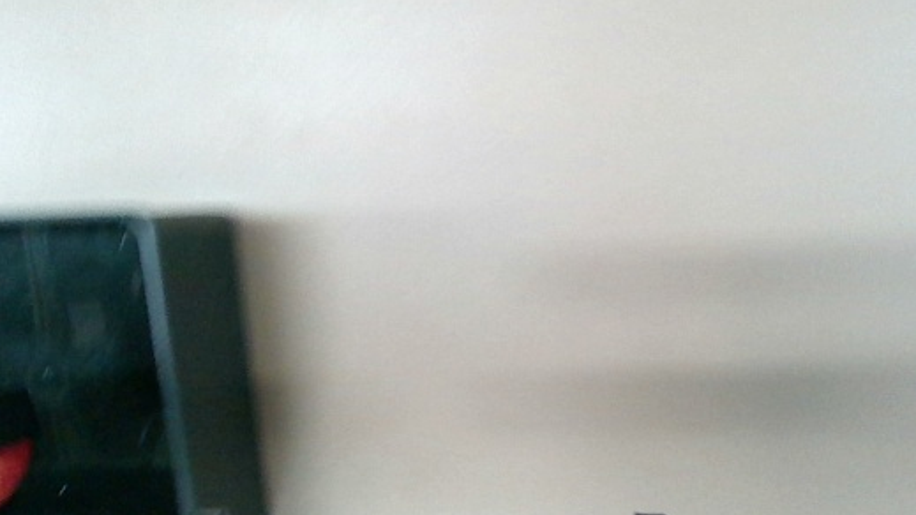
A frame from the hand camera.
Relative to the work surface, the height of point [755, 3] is zero centimetres.
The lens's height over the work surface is forty centimetres.
